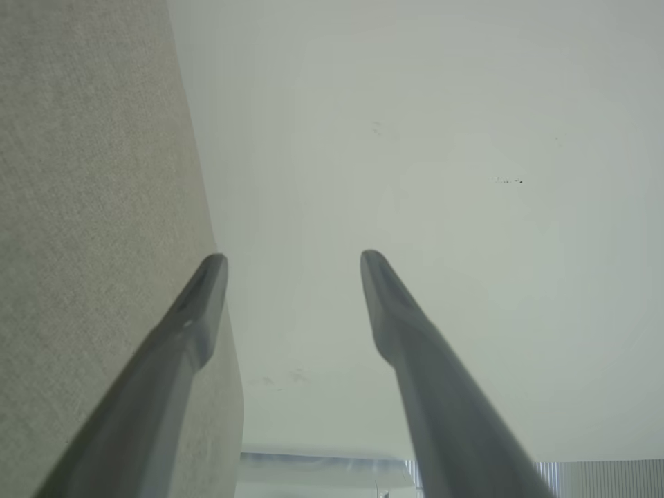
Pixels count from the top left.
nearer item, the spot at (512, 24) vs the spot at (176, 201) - the spot at (176, 201)
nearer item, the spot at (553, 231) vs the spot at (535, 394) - the spot at (553, 231)
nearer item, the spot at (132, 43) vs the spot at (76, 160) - the spot at (76, 160)
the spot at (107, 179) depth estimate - 19.6 cm
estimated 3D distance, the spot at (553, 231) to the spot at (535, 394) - 48.6 cm
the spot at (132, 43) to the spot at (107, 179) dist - 10.3 cm
